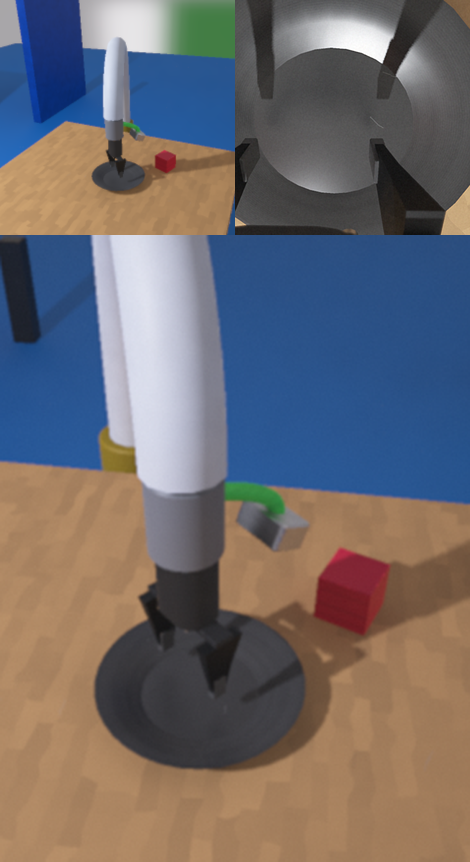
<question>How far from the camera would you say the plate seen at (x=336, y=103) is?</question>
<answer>0.146 metres.</answer>
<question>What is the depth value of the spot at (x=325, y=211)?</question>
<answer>0.170 metres.</answer>
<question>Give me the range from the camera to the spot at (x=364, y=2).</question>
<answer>0.116 metres.</answer>
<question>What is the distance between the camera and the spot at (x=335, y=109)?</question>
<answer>0.147 metres.</answer>
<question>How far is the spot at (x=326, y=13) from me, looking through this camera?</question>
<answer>0.119 metres.</answer>
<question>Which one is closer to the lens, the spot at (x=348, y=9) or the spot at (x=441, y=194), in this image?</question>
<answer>The spot at (x=348, y=9).</answer>
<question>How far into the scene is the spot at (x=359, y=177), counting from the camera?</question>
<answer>0.167 metres.</answer>
